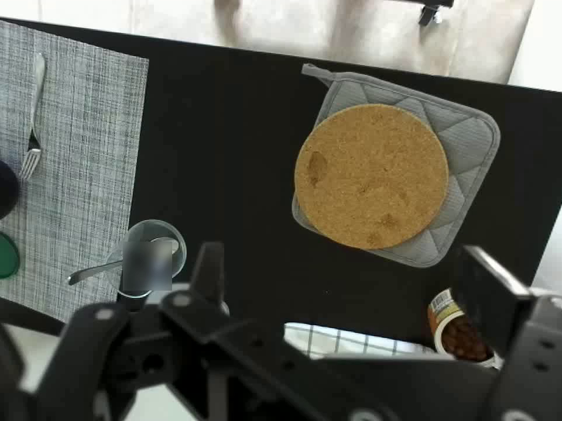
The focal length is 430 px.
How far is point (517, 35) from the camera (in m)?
1.091
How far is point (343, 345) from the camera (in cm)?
60.0
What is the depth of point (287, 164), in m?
0.556
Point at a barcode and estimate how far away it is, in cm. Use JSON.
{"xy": [441, 297], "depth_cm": 54.9}
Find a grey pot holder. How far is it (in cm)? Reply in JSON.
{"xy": [466, 130], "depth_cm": 48.8}
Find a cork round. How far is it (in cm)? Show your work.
Pixel: (370, 171)
Endpoints: (294, 176), (448, 176)
Span in the image = 448 - 294 = 154 px
Physical span ≈ 18.0 cm
Depth = focal length × physical span / span in the image = 430 × 18.0 / 154 = 50.3 cm
